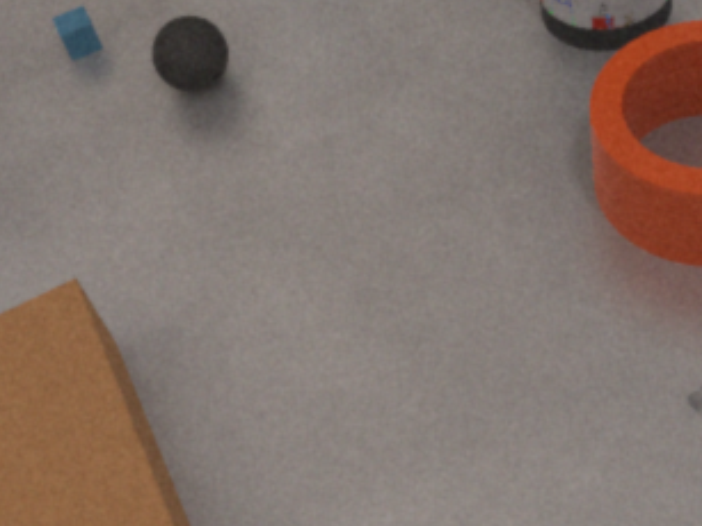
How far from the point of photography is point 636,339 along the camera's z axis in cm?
49.7

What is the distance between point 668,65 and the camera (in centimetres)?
53.5

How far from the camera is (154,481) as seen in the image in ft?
1.449

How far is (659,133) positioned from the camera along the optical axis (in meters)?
0.562

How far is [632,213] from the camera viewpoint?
0.510 meters

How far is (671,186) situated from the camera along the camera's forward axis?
0.481m

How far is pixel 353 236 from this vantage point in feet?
1.838

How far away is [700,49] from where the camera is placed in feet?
1.740

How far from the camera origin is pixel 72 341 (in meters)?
0.488
